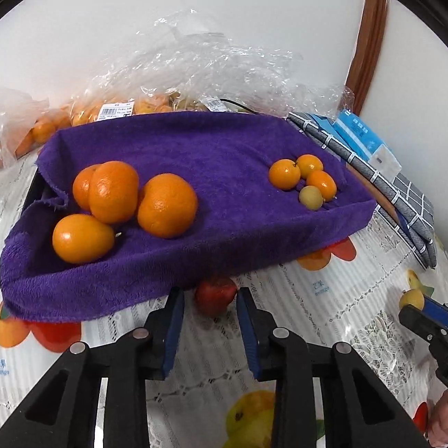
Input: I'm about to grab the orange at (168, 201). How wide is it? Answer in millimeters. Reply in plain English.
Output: I'd put it at 37 millimetres.
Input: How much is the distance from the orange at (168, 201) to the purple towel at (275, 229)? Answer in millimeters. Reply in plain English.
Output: Looks like 68 millimetres.
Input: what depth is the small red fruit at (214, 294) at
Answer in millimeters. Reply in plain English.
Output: I'd say 113 millimetres.
